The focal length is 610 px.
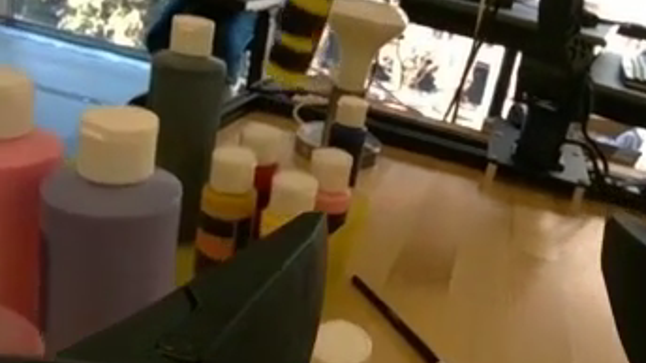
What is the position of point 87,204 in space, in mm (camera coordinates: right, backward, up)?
(-82, -229, -7)

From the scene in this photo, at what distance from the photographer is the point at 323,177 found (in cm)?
40.8

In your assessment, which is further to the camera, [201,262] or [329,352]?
[201,262]

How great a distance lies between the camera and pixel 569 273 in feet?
1.735

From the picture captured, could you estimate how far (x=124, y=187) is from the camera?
23.7cm

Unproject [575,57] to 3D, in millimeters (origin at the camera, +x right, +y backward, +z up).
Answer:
(290, -657, 142)

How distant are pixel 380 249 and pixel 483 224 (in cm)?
13.4

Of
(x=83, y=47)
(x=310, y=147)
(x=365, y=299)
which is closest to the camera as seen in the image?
(x=365, y=299)

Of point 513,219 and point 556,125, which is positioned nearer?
point 513,219

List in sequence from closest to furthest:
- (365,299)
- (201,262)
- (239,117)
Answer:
(201,262)
(365,299)
(239,117)

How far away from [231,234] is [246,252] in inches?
12.09

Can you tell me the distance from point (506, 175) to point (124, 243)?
57.7 centimetres

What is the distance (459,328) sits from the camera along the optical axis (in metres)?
0.431

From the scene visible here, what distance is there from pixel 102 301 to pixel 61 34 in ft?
13.114

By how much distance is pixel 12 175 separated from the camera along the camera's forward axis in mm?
248

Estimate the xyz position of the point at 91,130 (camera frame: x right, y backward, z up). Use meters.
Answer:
(-0.082, -0.230, 0.019)

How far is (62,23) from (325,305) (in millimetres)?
3840

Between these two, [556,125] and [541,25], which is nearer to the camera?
[541,25]

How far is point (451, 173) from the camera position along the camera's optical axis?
0.707m

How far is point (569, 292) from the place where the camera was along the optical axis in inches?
19.58

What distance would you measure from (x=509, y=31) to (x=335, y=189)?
833mm

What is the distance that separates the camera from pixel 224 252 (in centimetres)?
39.8

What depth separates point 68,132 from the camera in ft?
8.895
